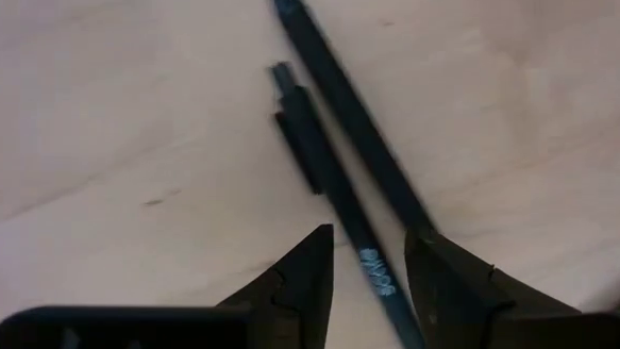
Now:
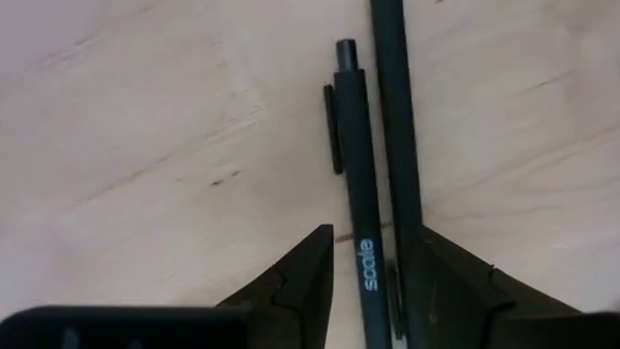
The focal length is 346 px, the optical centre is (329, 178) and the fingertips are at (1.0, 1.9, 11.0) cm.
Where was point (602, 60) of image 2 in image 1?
[543, 87]
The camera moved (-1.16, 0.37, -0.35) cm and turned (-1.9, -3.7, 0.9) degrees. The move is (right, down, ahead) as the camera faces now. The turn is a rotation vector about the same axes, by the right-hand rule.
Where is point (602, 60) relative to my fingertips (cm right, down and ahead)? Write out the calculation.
Match in image 1: (543, 87)
Lens distortion: small
Corrected for the turn = (543, 87) rotated by (1.9, 3.7, -0.9) degrees = (576, 67)
Parallax in x = 576 - 602 = -26 px
Pixels from centre = 576 - 329 = 247 px
Depth = (focal length × move right - pixels from centre × move ahead) / parallax = (346 × (-1.16) - 247 × (-0.35)) / (-26) = (-401.36 - (-86.45)) / (-26) = -314.91 / (-26) = 12.1 cm
Right of the camera ≈ 9.7 cm
Down from the camera ≈ -4.2 cm
Offset = (right, down, depth) - fingertips = (9.7, -4.2, 12.1) - (1.0, 1.9, 11.0) = (8.7, -6.1, 1.1) cm
Between the fingers? no
